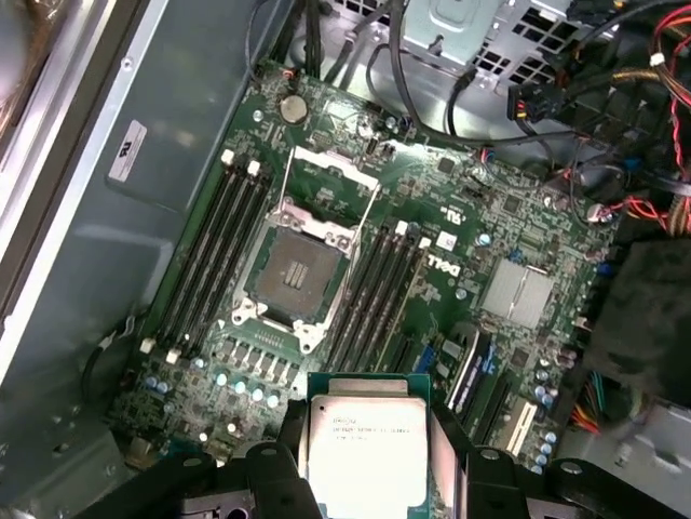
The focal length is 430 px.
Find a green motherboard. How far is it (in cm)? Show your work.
Position in the image: (349, 243)
Endpoints: (179, 243), (553, 403)
Apparent span = √((553 − 179)² + (403 − 243)²) = 407 px
Actual span ≈ 30.5 cm
Distance = focal length × actual span / apparent span = 430 × 30.5 / 407 = 32.2 cm
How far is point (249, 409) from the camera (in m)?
0.320
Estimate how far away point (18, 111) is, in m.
0.341
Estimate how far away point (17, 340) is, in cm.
17.0
